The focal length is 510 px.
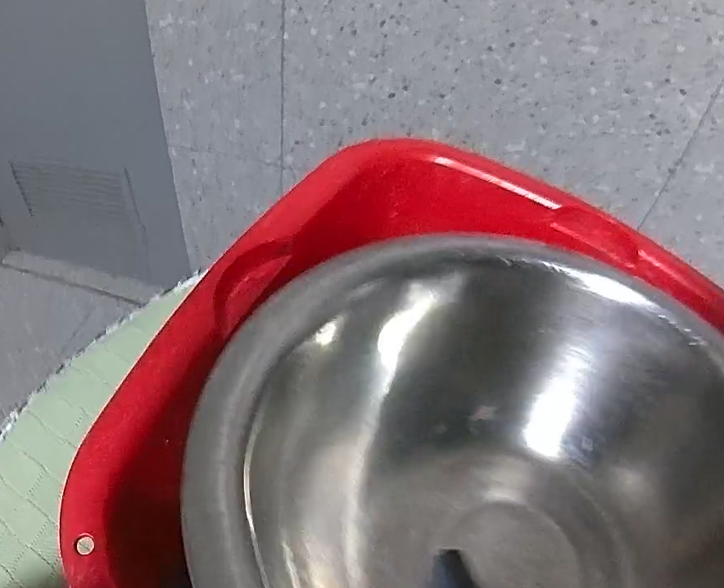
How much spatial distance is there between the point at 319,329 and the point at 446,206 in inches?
4.76

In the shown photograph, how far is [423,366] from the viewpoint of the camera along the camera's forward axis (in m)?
0.186

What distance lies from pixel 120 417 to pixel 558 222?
0.206 metres

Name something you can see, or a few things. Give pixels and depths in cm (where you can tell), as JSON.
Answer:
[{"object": "large steel bowl", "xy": [499, 513], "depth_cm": 18.4}, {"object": "red plastic basin", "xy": [400, 185]}, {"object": "round green-clothed table", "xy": [7, 480], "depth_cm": 20.8}, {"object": "grey door", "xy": [48, 62]}]

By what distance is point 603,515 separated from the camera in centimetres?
18.8

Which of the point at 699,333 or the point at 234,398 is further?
the point at 699,333

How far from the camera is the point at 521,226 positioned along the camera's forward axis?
0.243 metres

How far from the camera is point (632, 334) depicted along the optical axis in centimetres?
19.5

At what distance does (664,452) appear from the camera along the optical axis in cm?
18.8

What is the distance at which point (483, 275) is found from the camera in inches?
7.29

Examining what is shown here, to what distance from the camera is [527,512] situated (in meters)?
0.187

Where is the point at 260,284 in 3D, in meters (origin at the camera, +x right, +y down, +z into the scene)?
(-0.035, -0.004, 0.179)

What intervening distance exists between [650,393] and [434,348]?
0.098 m

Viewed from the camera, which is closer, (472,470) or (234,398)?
(234,398)

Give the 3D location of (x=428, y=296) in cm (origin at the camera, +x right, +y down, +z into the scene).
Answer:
(2.3, 0.0, 18.1)

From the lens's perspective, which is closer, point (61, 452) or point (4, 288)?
point (61, 452)

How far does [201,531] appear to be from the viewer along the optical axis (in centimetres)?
9.5

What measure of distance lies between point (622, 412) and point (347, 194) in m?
0.149
